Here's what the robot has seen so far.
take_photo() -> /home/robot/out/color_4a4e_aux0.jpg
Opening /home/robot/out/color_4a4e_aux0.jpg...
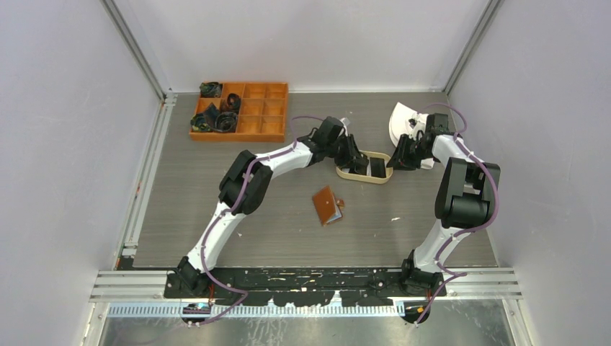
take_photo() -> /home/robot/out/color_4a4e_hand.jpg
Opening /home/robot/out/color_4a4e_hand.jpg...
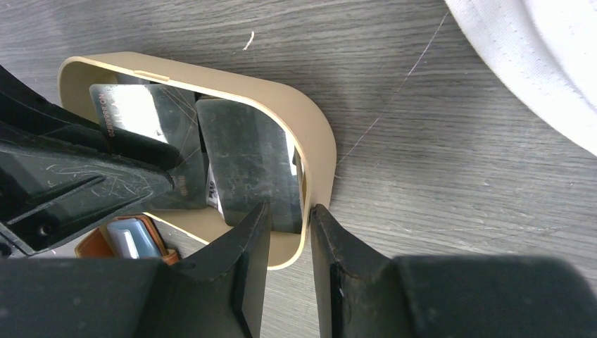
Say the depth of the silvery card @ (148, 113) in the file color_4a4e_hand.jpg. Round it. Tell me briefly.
17cm, roughly.
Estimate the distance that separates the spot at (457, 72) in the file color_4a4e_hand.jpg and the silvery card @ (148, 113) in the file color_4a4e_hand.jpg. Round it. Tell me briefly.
Approximately 16cm.
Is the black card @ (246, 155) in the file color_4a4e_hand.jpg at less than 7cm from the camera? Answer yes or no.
No
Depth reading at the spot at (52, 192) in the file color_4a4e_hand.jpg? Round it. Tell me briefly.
Somewhere near 16cm.
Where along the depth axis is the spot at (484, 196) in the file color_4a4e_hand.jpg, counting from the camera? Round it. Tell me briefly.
Depth: 14cm.
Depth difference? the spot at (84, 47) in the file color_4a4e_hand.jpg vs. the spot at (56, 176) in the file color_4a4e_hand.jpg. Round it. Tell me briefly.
by 8cm
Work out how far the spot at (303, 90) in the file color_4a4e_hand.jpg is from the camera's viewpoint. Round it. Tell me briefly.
Roughly 16cm.
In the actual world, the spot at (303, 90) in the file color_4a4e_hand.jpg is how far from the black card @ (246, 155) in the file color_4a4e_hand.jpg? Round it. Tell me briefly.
They're about 5cm apart.
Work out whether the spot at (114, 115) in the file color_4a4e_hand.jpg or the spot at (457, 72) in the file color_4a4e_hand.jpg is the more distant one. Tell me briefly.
The spot at (114, 115) in the file color_4a4e_hand.jpg sits farther back.
